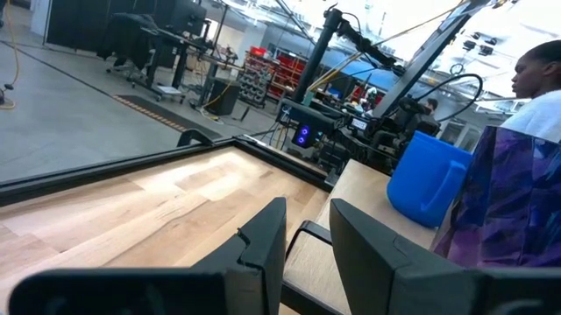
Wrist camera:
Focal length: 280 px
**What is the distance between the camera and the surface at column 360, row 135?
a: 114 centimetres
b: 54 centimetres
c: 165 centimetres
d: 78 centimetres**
d

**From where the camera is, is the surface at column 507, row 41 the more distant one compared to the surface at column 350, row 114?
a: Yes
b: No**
a

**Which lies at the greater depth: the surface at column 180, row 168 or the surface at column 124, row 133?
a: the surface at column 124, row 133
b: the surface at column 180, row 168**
a

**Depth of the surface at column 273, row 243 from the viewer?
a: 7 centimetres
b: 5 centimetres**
a

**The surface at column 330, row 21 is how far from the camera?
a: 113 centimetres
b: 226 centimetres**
a

